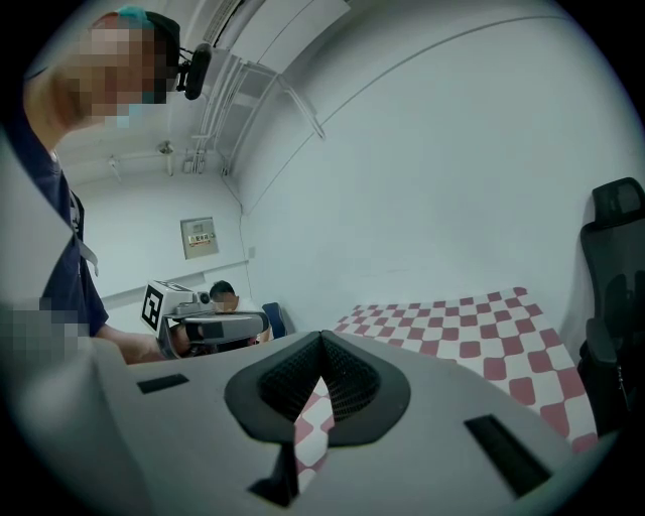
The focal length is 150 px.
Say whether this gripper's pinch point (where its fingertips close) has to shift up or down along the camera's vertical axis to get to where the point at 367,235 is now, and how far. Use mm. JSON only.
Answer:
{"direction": "up", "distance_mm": 182}

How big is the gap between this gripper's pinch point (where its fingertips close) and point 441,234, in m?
0.814

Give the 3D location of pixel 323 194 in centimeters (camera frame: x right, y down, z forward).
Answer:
(0.6, -46.2, 108.2)

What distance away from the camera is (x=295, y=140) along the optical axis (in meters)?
1.149

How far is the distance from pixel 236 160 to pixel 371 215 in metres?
2.249

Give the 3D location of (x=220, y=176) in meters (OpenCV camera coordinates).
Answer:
(-1.646, -1.279, 2.017)

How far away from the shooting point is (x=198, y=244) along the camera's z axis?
5.639 feet

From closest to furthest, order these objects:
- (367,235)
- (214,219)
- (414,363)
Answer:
(414,363)
(367,235)
(214,219)

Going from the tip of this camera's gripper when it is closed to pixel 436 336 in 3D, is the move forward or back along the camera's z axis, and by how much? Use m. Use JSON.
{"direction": "forward", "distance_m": 0.348}

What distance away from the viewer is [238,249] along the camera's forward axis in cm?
206.6

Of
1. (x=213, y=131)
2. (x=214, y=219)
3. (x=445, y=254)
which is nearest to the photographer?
(x=445, y=254)

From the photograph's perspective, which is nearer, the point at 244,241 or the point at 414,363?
the point at 414,363

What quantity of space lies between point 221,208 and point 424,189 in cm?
247.5

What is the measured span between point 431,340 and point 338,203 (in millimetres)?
931

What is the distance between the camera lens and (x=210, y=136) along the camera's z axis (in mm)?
1352

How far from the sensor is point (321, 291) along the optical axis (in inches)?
50.91

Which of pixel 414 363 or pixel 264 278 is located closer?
pixel 414 363

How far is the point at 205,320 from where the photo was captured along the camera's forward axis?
0.141 meters

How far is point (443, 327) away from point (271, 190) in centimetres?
178.2

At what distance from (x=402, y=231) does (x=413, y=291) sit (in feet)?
1.148

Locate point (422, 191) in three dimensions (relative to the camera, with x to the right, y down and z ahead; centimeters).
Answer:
(50.8, -32.4, 65.2)

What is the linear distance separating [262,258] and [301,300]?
850 millimetres

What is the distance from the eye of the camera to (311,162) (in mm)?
1091

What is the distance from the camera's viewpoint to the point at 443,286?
26.06 inches

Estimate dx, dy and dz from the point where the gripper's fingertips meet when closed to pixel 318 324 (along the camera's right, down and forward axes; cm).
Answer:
(-2.5, 61.6, 131.0)

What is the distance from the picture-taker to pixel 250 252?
6.972 ft

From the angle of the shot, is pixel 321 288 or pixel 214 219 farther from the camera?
pixel 214 219
